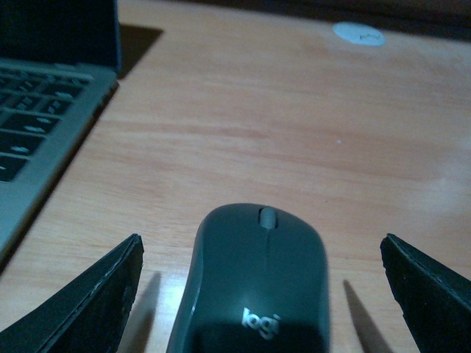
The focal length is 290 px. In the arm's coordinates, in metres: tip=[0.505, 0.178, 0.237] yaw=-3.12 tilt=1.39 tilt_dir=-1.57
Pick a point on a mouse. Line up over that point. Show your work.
Mouse: at (255, 287)
Spot straight below the gripper: (255, 257)
Error right in the picture ≈ -0.001 m
Error up in the picture ≈ -0.012 m
Picture right, in the arm's axes = (cos(yaw), sin(yaw)) = (cos(-3.12), sin(-3.12)) = (-1.000, -0.022)
Picture up, in the arm's axes = (-sin(yaw), cos(yaw)) = (0.022, -1.000)
Move = error right × picture right + error up × picture up = -0.001 × (-1.000, -0.022) + (-0.012) × (0.022, -1.000) = (0.001, 0.012) m
New position = tip + move = (0.505, 0.178) + (0.001, 0.012) = (0.506, 0.190) m
Distance to move = √(0.001² + 0.012²) = 0.012 m
Lined up already (within 0.02 m)? 0.012 < 0.02, so yes
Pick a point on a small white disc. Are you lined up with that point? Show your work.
Small white disc: at (358, 34)
Spot straight below the gripper: (255, 257)
Error right in the picture ≈ 0.163 m
Error up in the picture ≈ 0.376 m
Picture right, in the arm's axes = (cos(yaw), sin(yaw)) = (cos(-3.12), sin(-3.12)) = (-1.000, -0.022)
Picture up, in the arm's axes = (-sin(yaw), cos(yaw)) = (0.022, -1.000)
Move = error right × picture right + error up × picture up = 0.163 × (-1.000, -0.022) + 0.376 × (0.022, -1.000) = (-0.155, -0.380) m
New position = tip + move = (0.505, 0.178) + (-0.155, -0.380) = (0.350, -0.202) m
Distance to move = √((-0.155)² + (-0.380)²) = 0.410 m
Lined up (within 0.02 m)? 0.410 ≥ 0.02, so no
